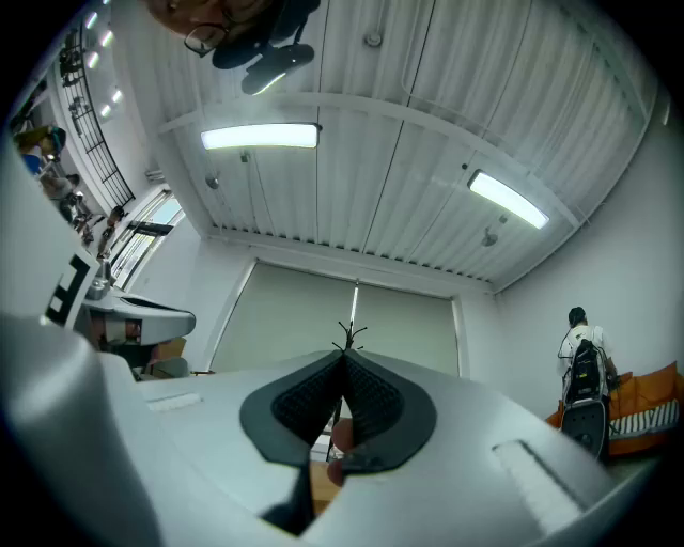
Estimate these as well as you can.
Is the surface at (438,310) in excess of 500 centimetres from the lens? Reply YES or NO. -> NO
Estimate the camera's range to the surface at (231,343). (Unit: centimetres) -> 179.1
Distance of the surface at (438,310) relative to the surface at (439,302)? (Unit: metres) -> 0.148
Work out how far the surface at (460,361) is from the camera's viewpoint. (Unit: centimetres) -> 186.3
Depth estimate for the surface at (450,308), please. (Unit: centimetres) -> 238.4
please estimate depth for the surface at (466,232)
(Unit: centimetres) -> 174.5
